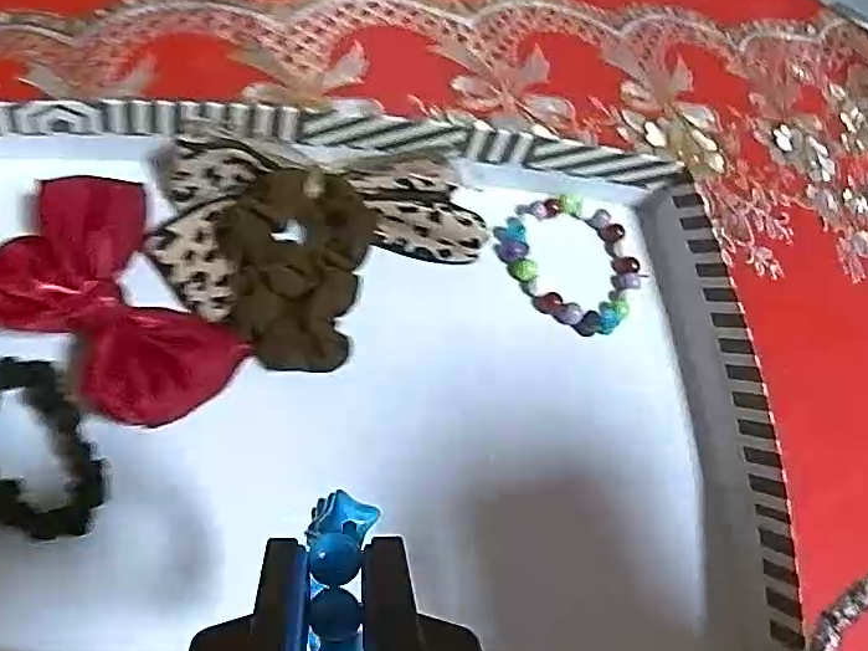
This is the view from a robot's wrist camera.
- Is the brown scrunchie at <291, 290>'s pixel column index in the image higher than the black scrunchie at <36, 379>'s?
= yes
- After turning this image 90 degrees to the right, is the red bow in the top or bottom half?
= top
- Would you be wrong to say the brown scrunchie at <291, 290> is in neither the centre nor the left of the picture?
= yes
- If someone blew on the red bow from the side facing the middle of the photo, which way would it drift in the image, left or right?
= left
